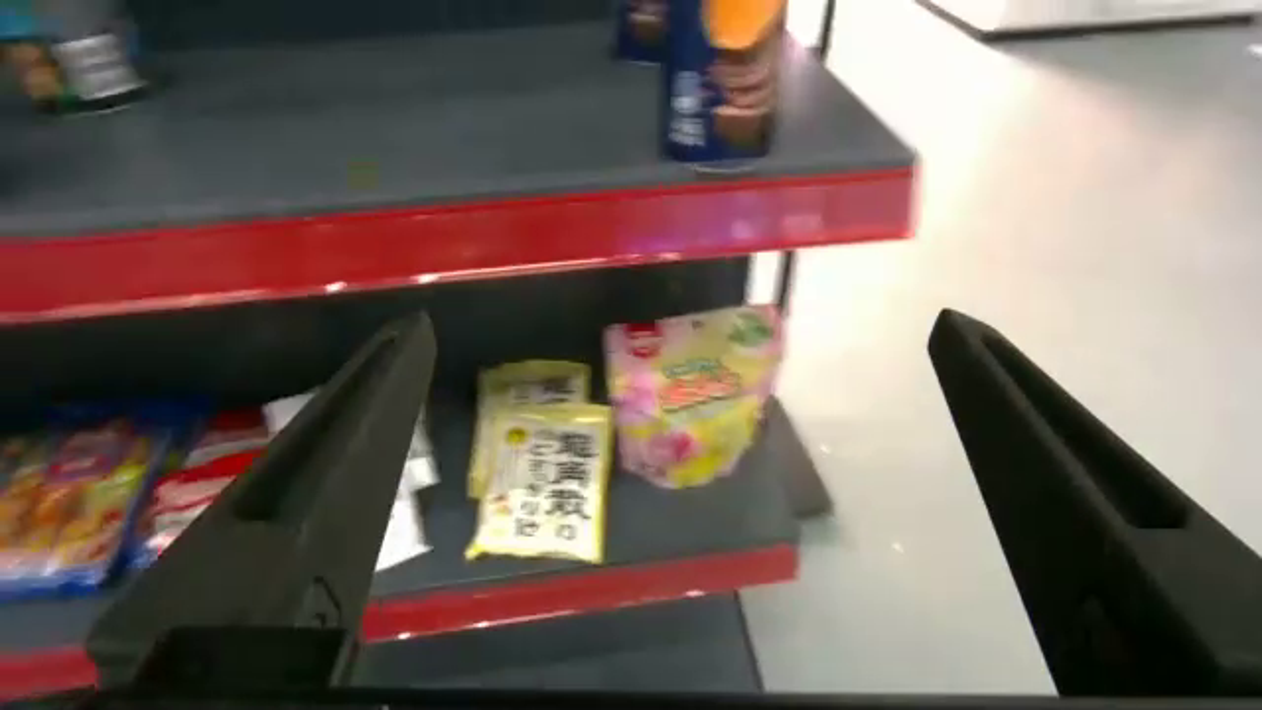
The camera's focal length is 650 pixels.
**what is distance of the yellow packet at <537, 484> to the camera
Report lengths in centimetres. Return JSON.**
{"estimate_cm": 68.5}

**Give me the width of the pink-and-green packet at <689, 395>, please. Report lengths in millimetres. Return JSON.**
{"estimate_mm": 161}

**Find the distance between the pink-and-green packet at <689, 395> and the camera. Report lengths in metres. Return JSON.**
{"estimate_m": 0.635}

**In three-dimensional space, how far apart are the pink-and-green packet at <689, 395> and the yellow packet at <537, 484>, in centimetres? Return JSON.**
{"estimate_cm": 19.0}

